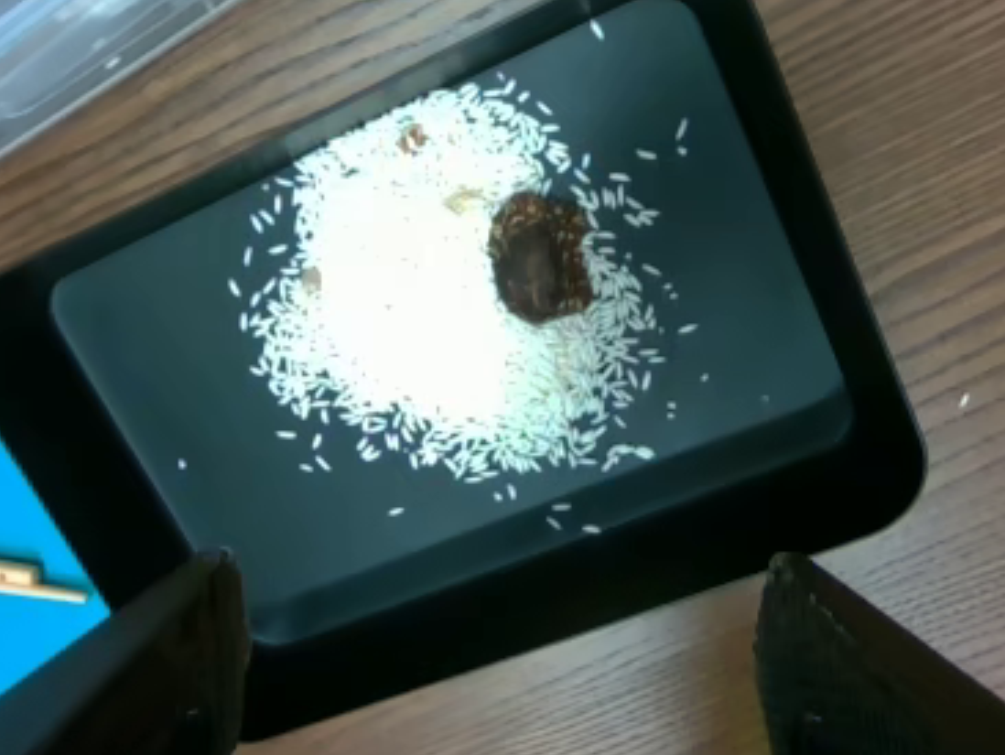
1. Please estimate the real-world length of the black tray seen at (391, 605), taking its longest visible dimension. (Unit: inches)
11.0 inches
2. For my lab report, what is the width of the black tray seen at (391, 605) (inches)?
7.7 inches
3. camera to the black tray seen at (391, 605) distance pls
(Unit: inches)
13.5 inches
